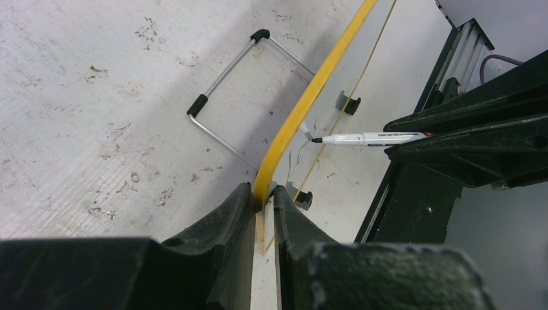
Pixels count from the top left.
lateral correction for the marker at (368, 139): right by 70 millimeters
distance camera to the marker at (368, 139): 193 millimeters
